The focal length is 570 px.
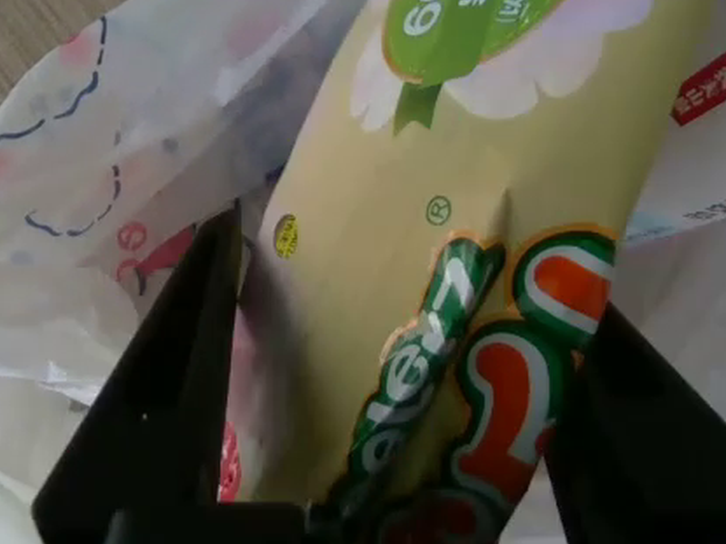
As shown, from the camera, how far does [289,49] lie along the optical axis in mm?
160

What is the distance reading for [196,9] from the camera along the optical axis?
15.7cm

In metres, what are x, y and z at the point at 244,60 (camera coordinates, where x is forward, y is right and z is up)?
(0.158, -0.034, 0.061)

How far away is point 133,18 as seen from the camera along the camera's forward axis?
0.510 ft

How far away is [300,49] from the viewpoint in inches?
6.39

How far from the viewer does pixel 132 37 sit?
0.15 metres

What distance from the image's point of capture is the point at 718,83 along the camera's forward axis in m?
0.09

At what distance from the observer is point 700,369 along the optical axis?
0.16 m

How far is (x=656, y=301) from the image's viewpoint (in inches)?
6.86

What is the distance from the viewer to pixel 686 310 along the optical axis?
0.17 metres
